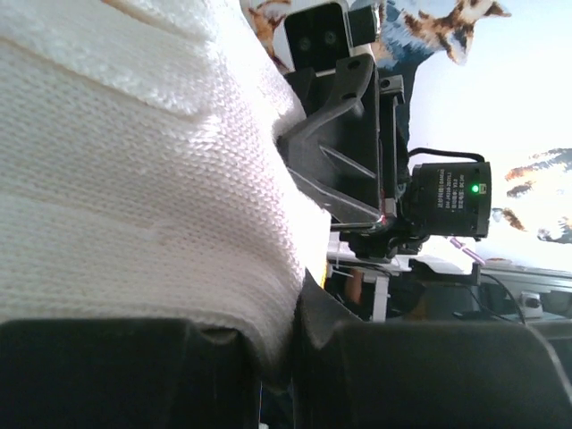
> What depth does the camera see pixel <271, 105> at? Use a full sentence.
Seen from the camera, pixel <271, 105> lies at a depth of 130 mm.
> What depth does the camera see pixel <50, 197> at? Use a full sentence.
Seen from the camera, pixel <50, 197> lies at a depth of 62 mm.
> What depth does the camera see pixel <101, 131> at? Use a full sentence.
Seen from the camera, pixel <101, 131> lies at a depth of 65 mm.
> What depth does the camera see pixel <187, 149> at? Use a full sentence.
Seen from the camera, pixel <187, 149> lies at a depth of 75 mm.
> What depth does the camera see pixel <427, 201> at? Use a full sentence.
Seen from the camera, pixel <427, 201> lies at a depth of 258 mm.
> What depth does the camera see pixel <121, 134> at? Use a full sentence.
Seen from the camera, pixel <121, 134> lies at a depth of 67 mm.
